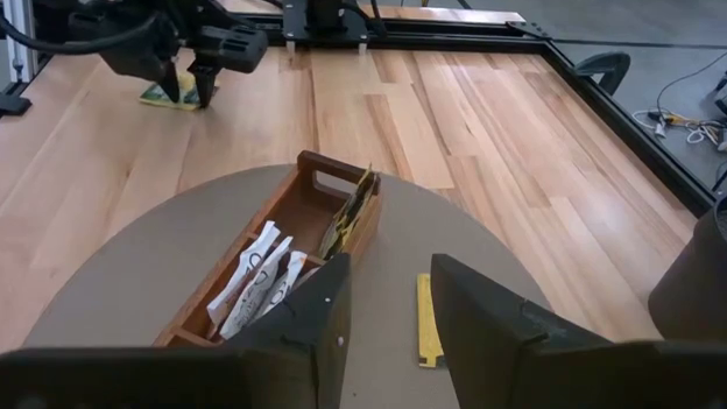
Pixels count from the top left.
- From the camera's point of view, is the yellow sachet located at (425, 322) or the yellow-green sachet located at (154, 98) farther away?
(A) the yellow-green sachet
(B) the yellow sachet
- A
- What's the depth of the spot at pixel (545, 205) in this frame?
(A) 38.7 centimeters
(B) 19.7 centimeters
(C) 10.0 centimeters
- A
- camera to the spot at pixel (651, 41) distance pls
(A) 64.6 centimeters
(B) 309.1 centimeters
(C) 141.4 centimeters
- B
